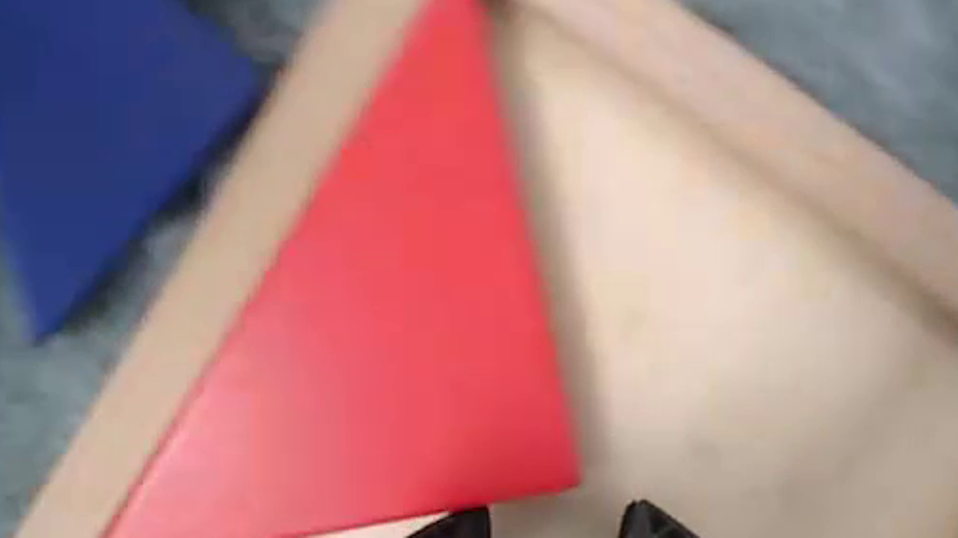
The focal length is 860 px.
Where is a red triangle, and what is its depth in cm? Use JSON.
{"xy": [382, 384], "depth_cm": 12.8}
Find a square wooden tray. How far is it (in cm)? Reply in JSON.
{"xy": [815, 363], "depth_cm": 13.0}
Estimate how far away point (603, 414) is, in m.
0.13
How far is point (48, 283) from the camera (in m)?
0.13
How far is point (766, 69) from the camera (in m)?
0.12
